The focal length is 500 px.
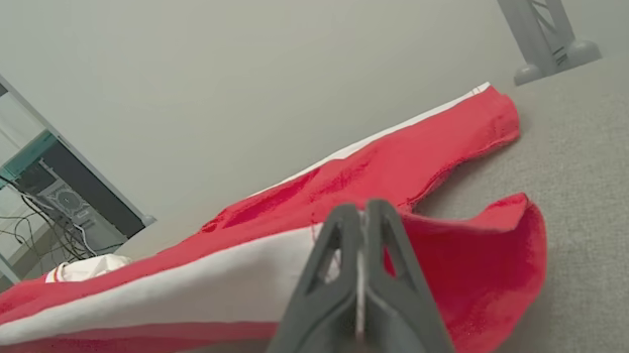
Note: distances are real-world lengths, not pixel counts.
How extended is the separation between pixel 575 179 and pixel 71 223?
1885 millimetres

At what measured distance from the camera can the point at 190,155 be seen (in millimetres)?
1030

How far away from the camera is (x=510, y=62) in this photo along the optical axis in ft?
2.20

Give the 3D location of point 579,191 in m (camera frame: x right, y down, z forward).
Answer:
(0.137, 0.008, 0.247)

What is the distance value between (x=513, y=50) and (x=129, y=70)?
2.208ft

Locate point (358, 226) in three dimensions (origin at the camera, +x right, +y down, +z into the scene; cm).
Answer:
(0.8, 0.9, 9.2)

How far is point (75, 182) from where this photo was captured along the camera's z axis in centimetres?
180.6

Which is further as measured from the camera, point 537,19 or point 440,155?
point 537,19

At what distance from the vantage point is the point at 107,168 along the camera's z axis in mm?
1157

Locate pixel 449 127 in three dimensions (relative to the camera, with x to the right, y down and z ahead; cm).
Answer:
(9.9, -3.6, 35.8)

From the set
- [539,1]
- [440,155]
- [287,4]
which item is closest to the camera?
[440,155]

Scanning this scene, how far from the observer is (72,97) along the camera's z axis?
1.04 metres

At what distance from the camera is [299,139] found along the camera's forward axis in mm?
900

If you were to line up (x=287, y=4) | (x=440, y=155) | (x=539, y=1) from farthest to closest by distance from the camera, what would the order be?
1. (x=287, y=4)
2. (x=539, y=1)
3. (x=440, y=155)

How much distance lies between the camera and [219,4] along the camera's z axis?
783 mm

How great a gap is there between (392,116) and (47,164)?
1391 millimetres

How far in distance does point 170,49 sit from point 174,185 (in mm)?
339

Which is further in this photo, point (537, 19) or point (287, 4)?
point (287, 4)

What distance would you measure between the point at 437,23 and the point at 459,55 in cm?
5.7

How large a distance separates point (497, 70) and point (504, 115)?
1.293 ft

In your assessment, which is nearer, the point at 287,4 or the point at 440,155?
the point at 440,155

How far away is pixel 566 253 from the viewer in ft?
0.72

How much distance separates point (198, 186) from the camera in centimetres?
108.2
